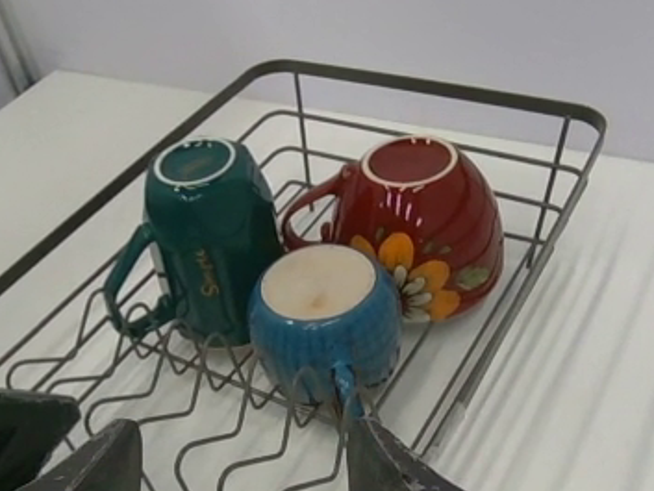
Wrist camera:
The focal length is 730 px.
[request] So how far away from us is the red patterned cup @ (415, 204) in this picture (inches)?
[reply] 16
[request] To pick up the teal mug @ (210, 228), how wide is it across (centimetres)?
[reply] 7
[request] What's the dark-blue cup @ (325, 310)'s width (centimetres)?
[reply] 8
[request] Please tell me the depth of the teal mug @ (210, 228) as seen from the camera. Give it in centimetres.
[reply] 40
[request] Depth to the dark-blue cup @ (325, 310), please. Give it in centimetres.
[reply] 38
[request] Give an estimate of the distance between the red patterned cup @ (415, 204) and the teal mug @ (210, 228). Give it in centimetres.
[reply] 12
